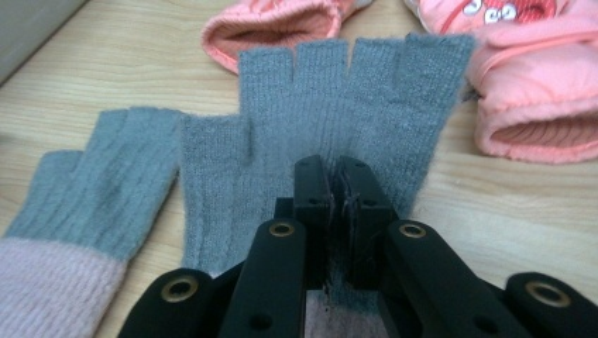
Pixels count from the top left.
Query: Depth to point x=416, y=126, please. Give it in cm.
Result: 10 cm.
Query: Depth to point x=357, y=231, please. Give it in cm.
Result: 8 cm.
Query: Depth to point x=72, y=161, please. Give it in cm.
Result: 21 cm.
